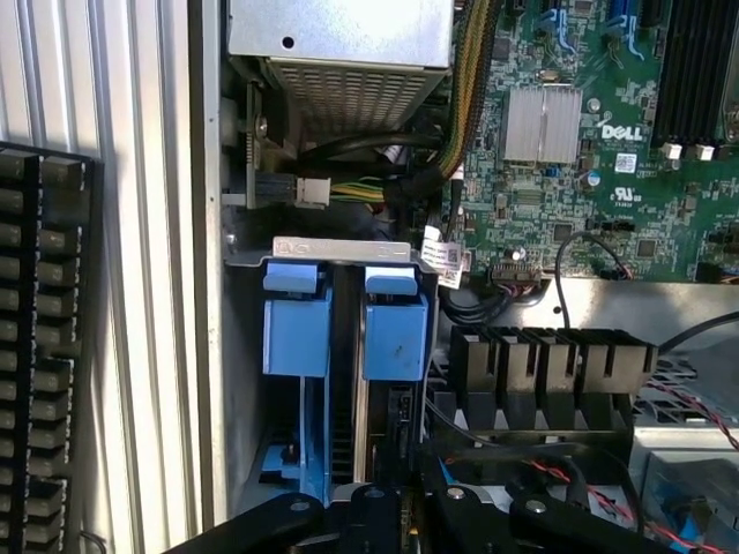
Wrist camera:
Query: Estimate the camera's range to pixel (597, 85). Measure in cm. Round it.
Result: around 27 centimetres
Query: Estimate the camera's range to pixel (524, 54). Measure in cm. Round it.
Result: around 26 centimetres
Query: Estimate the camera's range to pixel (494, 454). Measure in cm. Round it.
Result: around 21 centimetres
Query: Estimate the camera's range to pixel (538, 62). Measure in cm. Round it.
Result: around 26 centimetres
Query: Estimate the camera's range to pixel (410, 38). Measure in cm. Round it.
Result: around 13 centimetres
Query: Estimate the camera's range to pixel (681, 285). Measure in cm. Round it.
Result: around 31 centimetres
